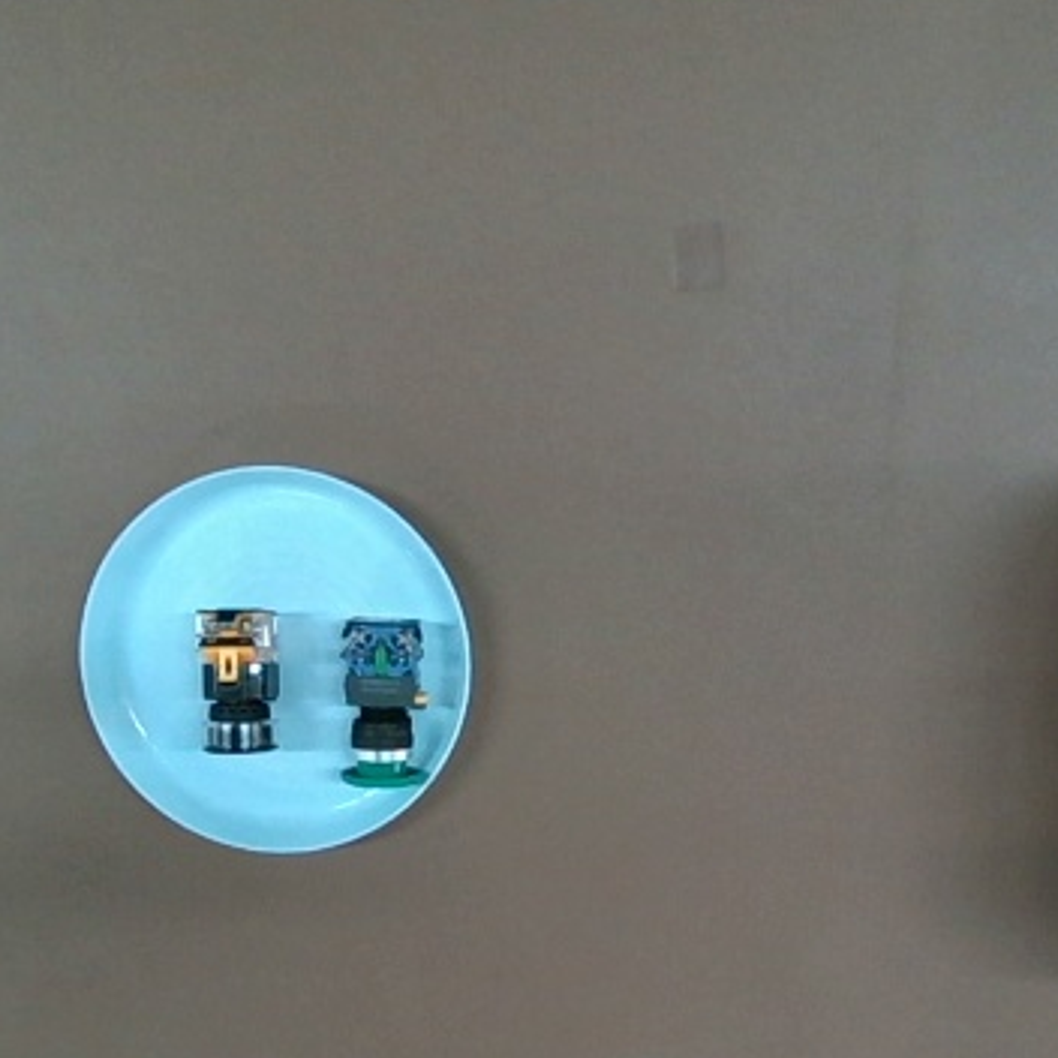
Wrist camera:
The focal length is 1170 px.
For my lab report, what is the width of the pale blue plate in cm? Round it.
18 cm

In this picture, how far from the camera is the pale blue plate in cm? Round it.
55 cm

